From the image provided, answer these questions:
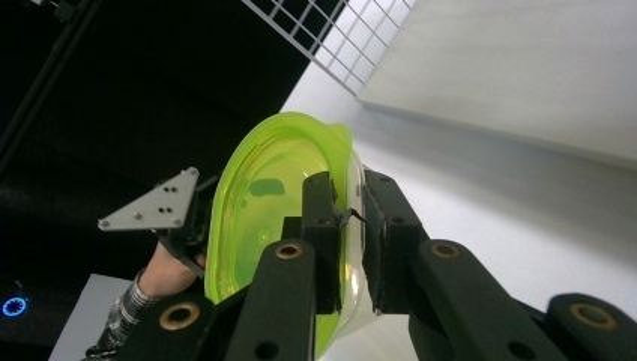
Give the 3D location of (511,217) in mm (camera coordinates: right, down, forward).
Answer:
(123, 24, 206)

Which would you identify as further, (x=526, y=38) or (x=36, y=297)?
(x=36, y=297)

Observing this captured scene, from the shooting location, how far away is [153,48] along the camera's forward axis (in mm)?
1004

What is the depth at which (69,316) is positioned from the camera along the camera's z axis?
1.154 metres

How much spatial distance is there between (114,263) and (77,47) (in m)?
0.726

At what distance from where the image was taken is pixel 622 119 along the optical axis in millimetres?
171

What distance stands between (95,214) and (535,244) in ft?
4.072

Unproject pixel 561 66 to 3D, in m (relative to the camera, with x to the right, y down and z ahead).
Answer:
(0.156, -0.072, 0.207)

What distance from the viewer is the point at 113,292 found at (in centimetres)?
116.3

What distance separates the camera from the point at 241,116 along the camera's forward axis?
1.214 meters

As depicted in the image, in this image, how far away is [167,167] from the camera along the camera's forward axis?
1137mm

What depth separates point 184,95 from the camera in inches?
43.17

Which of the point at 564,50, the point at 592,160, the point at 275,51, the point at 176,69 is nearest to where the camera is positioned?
the point at 592,160

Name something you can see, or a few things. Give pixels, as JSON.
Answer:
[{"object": "bowl", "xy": [277, 218]}]

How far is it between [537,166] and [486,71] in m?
0.087

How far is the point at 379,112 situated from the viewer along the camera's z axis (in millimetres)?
351

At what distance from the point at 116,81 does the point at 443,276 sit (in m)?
1.161

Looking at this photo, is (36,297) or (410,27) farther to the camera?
(36,297)
